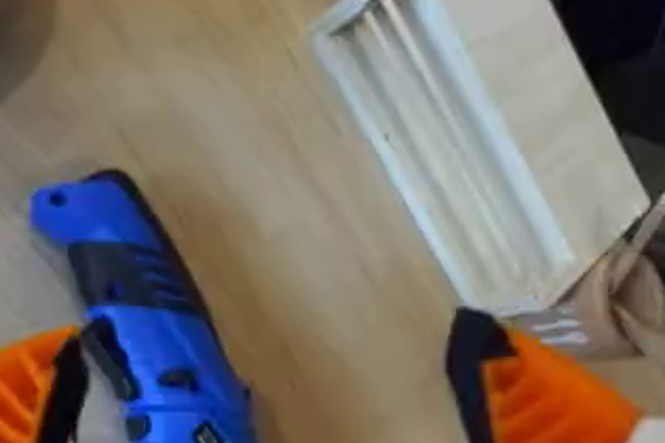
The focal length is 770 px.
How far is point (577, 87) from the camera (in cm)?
42.6
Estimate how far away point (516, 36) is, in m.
0.41
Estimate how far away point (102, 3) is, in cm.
34.9
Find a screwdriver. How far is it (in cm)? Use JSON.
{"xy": [174, 425], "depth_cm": 30.1}
